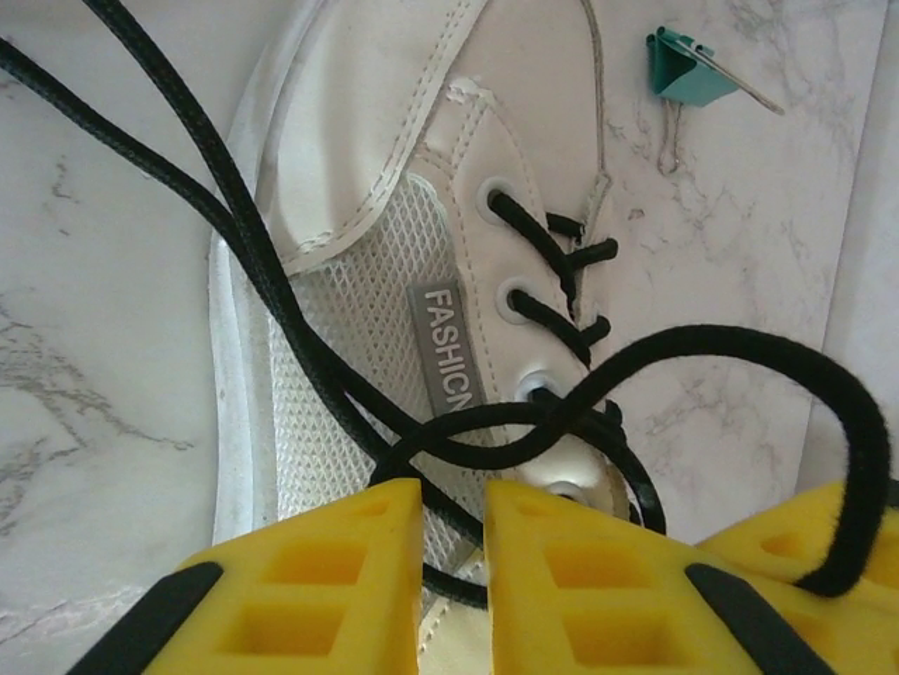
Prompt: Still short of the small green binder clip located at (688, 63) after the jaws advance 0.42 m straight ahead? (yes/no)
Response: No.

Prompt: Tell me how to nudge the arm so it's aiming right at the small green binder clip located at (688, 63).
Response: 0.097 m to the right, 0.059 m up.

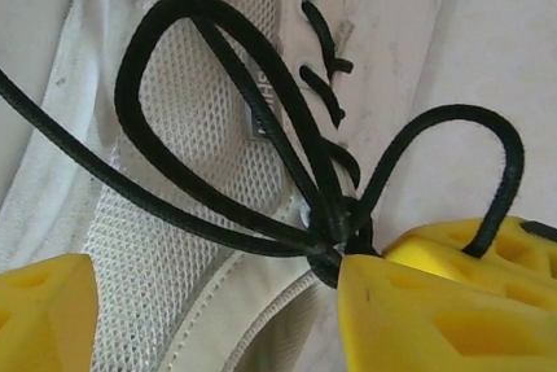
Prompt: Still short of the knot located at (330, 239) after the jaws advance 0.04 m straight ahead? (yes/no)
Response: No.

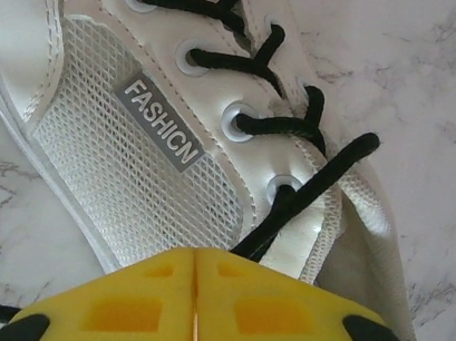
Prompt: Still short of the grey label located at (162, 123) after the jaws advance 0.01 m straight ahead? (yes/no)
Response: Yes.

